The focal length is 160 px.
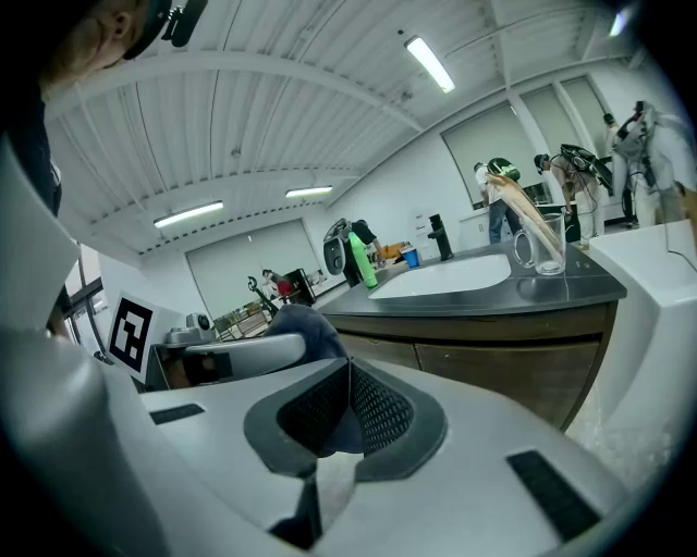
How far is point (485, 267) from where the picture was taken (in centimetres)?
39.3

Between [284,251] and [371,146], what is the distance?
11.552 ft

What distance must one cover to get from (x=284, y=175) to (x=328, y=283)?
9.735 feet

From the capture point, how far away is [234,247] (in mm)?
3756

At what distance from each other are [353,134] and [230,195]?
8.548ft

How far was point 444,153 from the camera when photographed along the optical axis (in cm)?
260.9

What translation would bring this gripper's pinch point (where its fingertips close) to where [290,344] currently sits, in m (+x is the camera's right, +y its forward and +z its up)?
(-0.043, 0.022, -0.003)

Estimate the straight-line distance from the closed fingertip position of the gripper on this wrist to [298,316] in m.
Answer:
0.058

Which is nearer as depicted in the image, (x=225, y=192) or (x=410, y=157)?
(x=225, y=192)

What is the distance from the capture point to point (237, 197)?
2838mm

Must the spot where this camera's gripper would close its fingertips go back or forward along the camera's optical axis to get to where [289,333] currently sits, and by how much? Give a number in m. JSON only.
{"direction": "forward", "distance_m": 0.029}

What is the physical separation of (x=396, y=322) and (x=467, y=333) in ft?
0.499

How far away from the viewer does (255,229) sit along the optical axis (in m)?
4.055

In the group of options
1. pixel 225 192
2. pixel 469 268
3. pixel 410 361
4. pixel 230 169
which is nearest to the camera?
pixel 410 361

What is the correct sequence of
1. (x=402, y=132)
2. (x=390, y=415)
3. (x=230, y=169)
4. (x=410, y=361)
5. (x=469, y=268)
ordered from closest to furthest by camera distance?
1. (x=390, y=415)
2. (x=410, y=361)
3. (x=469, y=268)
4. (x=230, y=169)
5. (x=402, y=132)

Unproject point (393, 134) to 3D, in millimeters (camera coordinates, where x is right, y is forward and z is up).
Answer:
(920, 2750, 2988)

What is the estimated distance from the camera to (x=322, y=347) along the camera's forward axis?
0.475ft

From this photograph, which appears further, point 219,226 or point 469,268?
point 219,226

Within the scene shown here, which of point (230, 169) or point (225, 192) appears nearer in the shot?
point (230, 169)

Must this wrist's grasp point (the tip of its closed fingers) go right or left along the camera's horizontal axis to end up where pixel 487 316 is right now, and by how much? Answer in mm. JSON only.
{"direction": "right", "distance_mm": 232}

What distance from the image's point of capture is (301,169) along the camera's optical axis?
9.771 ft

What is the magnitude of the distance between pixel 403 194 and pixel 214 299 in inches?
204.22

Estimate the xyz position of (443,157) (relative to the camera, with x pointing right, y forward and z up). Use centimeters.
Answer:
(191.6, 265.3, 244.7)

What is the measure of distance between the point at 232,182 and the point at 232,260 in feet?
7.084

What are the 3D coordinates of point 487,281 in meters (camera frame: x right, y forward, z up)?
(0.316, 0.315, -0.009)

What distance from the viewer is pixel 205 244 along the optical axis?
3209 mm

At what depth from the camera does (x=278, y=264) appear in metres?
4.404
